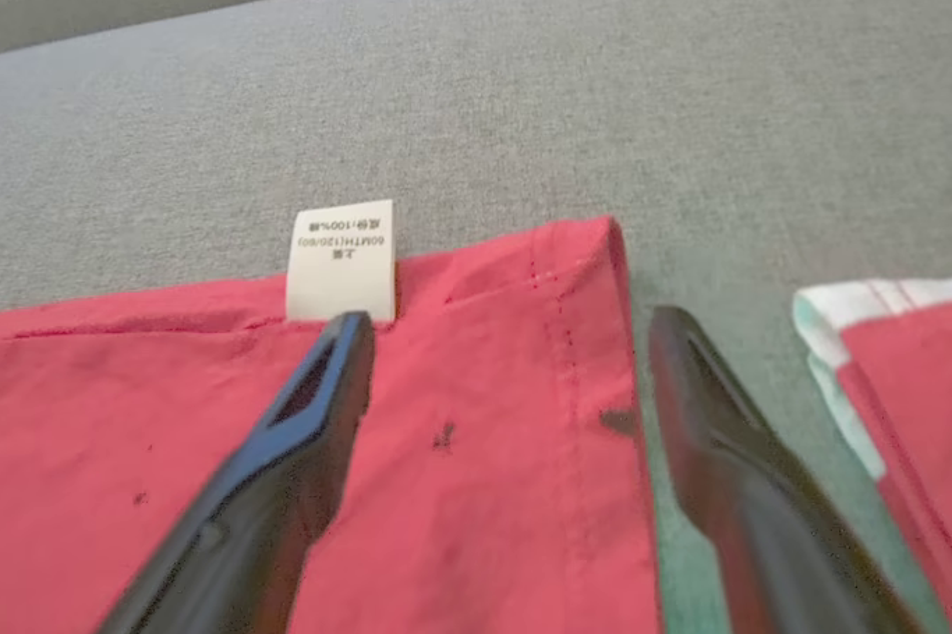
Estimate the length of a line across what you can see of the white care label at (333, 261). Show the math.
True size: about 2.7 cm
Edges: (289, 261), (395, 261)
Size in the image = 395 - 289 = 106 px
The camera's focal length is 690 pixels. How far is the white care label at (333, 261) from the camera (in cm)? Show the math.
Distance from the camera = focal length * true size / size in the image = 690 * 2.7 / 106 = 17.6 cm
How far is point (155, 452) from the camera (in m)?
0.159
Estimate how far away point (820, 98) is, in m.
0.197
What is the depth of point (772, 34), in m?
0.219
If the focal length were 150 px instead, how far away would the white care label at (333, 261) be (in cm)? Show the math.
Distance from the camera = focal length * true size / size in the image = 150 * 2.7 / 106 = 3.8 cm
